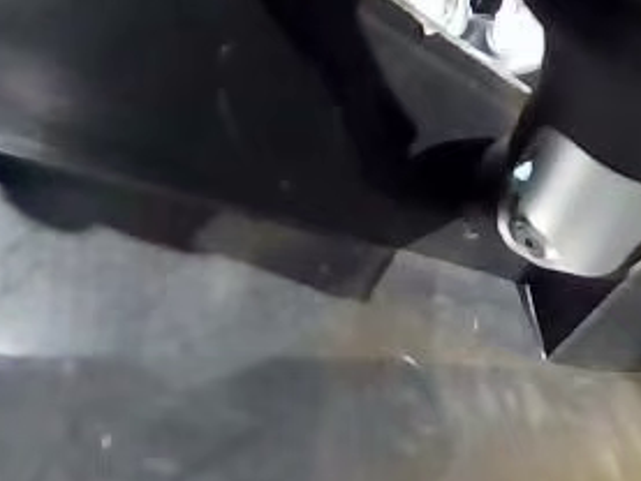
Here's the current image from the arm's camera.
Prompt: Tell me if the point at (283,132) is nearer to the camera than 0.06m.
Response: nope

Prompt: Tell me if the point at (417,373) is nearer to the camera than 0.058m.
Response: nope

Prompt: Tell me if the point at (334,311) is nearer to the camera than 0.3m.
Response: yep

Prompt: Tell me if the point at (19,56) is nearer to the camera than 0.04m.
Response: nope

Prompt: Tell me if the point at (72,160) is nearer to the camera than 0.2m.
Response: yep

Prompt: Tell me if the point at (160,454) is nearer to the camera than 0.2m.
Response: yep

